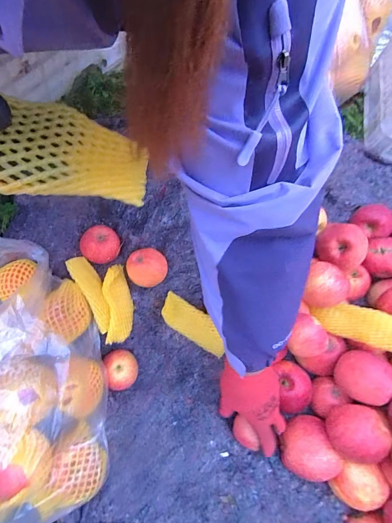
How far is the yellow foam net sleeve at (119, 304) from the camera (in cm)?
57.5
